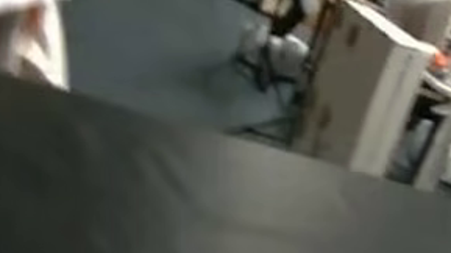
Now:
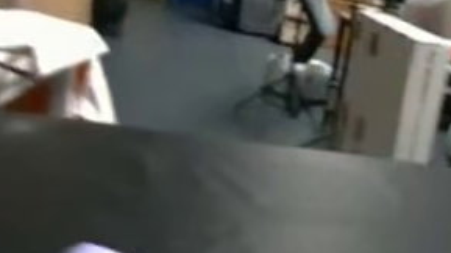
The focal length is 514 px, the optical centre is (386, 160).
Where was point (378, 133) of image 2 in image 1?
[342, 127]
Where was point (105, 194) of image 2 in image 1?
[27, 170]
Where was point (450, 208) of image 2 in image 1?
[398, 233]
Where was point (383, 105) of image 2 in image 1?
[351, 100]
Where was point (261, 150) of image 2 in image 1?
[213, 141]
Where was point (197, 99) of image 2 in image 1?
[163, 55]
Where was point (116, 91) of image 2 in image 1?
[77, 32]
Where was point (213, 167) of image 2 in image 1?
[155, 153]
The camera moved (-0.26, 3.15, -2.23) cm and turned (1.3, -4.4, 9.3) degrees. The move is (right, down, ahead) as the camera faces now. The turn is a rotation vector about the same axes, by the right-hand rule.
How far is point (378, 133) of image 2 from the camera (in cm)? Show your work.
Same point in image 1: (342, 127)
Lens distortion: small
With the camera's turn undone = (342, 127) rotated by (-1.3, 4.4, -9.3) degrees = (378, 143)
Parallax in y = 143 - 133 = 10 px
Pixels from centre = 143 - 160 = -17 px
Depth = (focal length × move down - pixels from centre × move ahead) / parallax = (514 × 3.15 - (-17) × (-2.23)) / 10 = (1619.1 - 37.91) / 10 = 1581.19 / 10 = 158.1 cm
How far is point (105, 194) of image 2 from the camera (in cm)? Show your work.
Same point in image 1: (27, 170)
Lens distortion: small
With the camera's turn undone = (27, 170) rotated by (-1.3, 4.4, -9.3) degrees = (89, 233)
Parallax in y = 233 - 194 = 39 px
Pixels from centre = 233 - 160 = 73 px
Depth = (focal length × move down - pixels from centre × move ahead) / parallax = (514 × 3.15 - 73 × (-2.23)) / 39 = (1619.1 - (-162.79)) / 39 = 1781.89 / 39 = 45.7 cm
